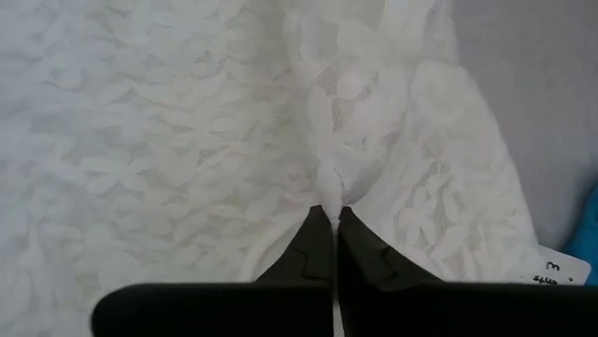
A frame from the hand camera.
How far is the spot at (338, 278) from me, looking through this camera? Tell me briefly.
88 millimeters.
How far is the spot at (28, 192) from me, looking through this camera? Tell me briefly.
180 millimeters.
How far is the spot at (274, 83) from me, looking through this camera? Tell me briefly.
202 millimeters.
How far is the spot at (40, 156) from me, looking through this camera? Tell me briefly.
179 millimeters.
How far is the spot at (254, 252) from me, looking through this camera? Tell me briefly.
201 millimeters.
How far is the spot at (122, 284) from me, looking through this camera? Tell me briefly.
190 millimeters.
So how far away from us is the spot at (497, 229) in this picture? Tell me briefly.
224 millimeters or so.
